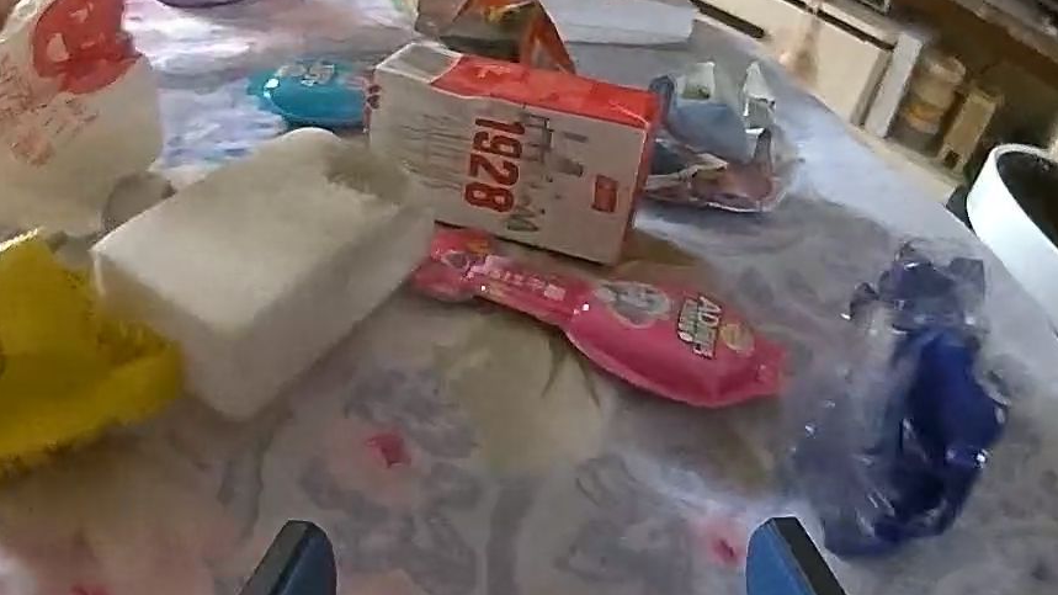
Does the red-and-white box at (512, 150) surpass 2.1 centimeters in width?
Yes.
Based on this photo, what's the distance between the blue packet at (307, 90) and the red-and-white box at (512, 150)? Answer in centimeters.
10 centimeters.
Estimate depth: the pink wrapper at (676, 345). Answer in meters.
0.19 meters.
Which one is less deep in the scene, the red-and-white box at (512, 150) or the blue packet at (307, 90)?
The red-and-white box.
